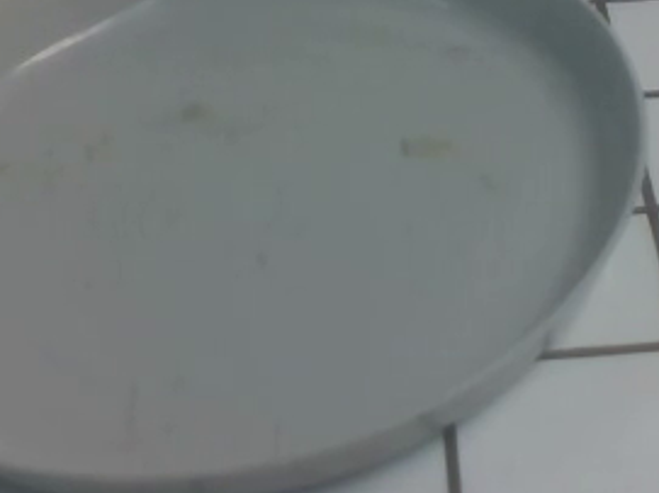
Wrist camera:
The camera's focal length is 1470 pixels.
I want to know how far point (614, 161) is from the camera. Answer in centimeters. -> 34.5 centimeters.
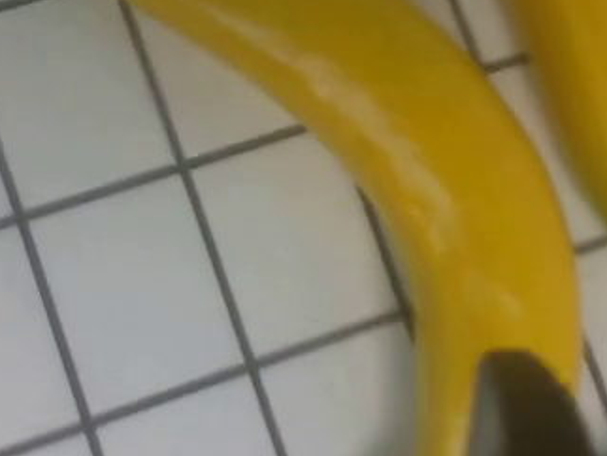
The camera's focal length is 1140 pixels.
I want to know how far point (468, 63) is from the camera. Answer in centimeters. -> 26.1 centimeters.
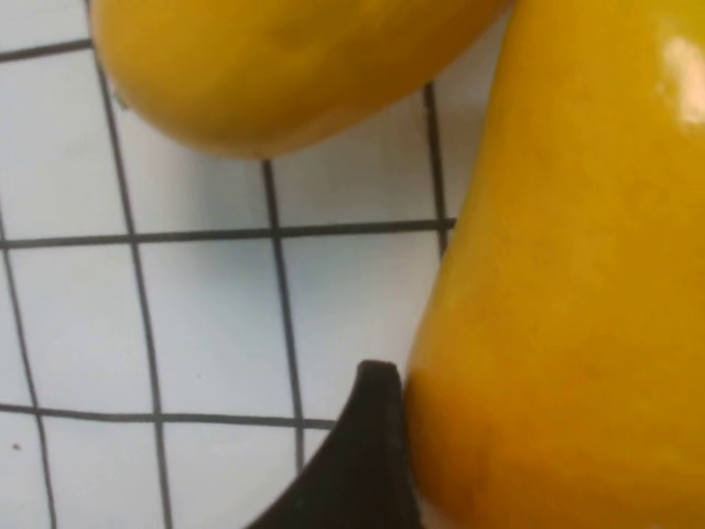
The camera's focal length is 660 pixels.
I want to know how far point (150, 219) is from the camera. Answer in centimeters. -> 18.4 centimeters.
